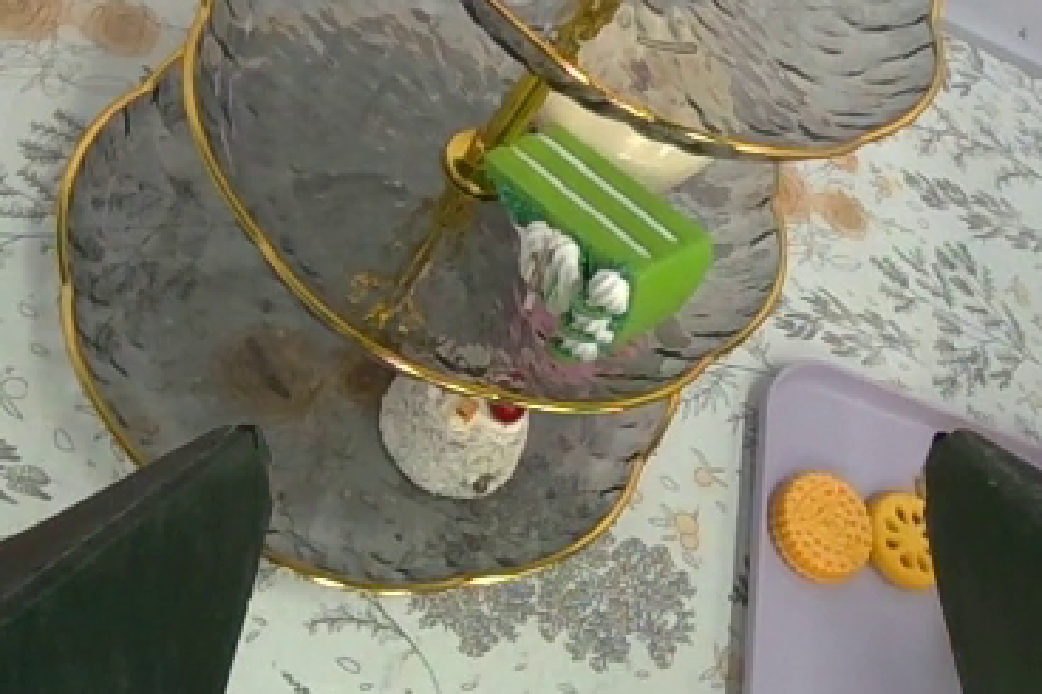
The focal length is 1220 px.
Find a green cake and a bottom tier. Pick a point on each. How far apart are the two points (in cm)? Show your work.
Green cake: pixel (615, 253), depth: about 34.4 cm
Bottom tier: pixel (199, 347), depth: about 44.1 cm
Gap across the image: about 15.4 cm
Depth gap = 44.1 - 34.4 = 9.7 cm
Total distance = sqrt(gap across the image^2 + depth gap^2) = sqrt(15.4^2 + 9.7^2) = 18.2 cm
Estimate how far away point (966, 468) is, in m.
0.134
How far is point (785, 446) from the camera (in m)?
0.545
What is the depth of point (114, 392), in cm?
42.0
